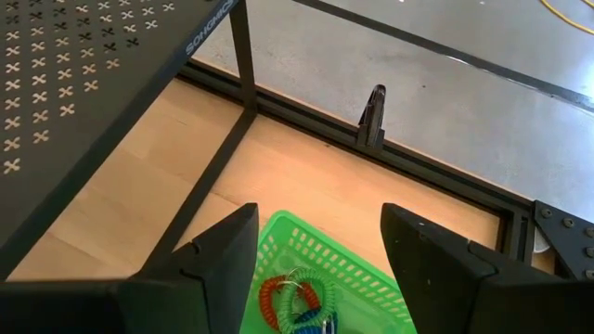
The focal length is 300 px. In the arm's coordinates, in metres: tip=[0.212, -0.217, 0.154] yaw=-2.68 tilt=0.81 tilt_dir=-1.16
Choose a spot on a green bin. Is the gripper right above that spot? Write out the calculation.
Green bin: at (319, 273)
Going straight down, the gripper lands at: (298, 270)
Offset right in the image ≈ 0.017 m
Offset up in the image ≈ -0.002 m
Image right, in the arm's axes = (cos(yaw), sin(yaw)) = (cos(-2.68), sin(-2.68)) = (-0.895, -0.445)
Image up, in the arm's axes = (-sin(yaw), cos(yaw)) = (0.445, -0.895)
Move = offset right · image right + offset up · image up = 0.017 · (-0.895, -0.445) + (-0.002) · (0.445, -0.895) = (-0.016, -0.006) m
New position = tip + move = (0.212, -0.217) + (-0.016, -0.006) = (0.196, -0.223) m
Distance to move = √((-0.016)² + (-0.006)²) = 0.017 m
Lined up (within 0.02 m)? 0.017 < 0.02, so yes
